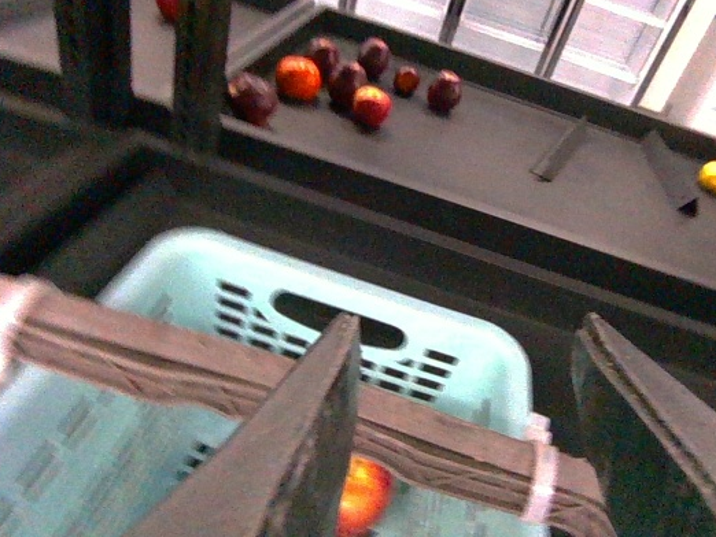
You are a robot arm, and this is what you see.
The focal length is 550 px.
The red fruit at (371, 108) is approximately 7.2 centimetres in width.
Going straight from the apple at (443, 92) to the red fruit at (371, 108) covers 22.9 centimetres.
